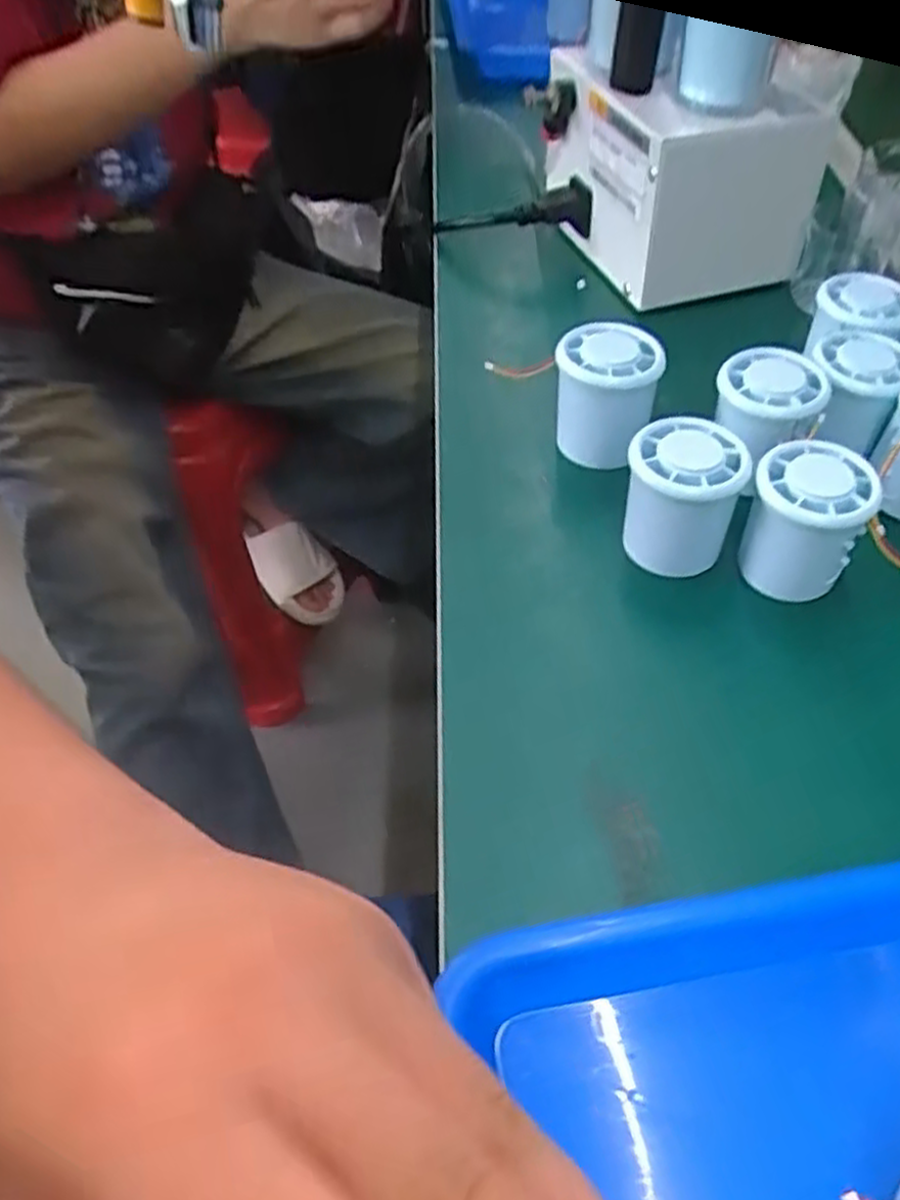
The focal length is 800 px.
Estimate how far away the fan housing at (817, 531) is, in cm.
38.8
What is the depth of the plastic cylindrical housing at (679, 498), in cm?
39.8
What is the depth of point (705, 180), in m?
0.513
